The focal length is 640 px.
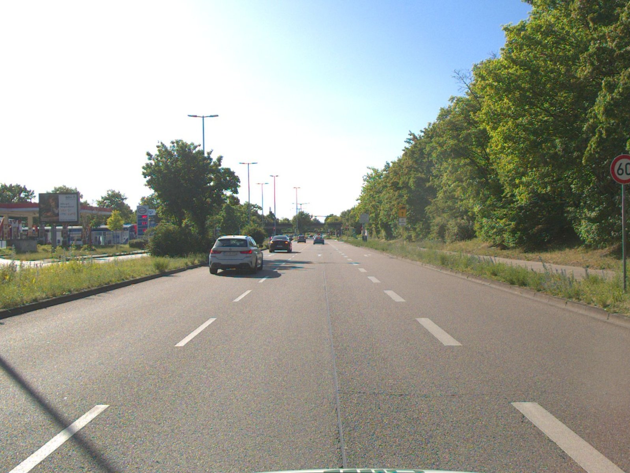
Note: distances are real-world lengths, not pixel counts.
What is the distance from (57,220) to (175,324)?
183 ft

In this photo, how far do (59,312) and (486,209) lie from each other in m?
28.8

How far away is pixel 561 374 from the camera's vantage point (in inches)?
280

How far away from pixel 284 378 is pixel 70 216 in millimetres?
60129

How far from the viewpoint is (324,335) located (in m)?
9.96

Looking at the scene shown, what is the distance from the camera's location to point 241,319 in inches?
466

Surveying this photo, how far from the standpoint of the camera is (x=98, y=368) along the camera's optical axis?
24.5 feet

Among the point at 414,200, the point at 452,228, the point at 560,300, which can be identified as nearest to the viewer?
the point at 560,300

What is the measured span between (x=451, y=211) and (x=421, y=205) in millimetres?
7234

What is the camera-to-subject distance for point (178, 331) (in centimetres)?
1037

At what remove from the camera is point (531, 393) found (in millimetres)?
6150

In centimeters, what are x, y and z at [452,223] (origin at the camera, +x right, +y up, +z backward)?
(1117, 99, -5118)

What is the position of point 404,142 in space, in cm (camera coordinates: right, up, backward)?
(992, 987, -6986)

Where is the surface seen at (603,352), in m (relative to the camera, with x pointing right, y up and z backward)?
(3.81, -1.46, -8.25)

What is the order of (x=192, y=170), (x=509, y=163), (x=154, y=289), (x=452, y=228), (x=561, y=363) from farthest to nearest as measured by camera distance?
(x=452, y=228) → (x=192, y=170) → (x=509, y=163) → (x=154, y=289) → (x=561, y=363)

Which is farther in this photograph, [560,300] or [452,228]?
[452,228]

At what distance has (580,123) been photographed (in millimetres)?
20183

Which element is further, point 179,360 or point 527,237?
point 527,237

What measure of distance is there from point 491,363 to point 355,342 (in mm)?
2164

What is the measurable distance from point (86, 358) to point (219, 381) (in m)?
2.18

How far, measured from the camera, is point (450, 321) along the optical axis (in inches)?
451

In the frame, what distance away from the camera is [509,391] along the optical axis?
637cm
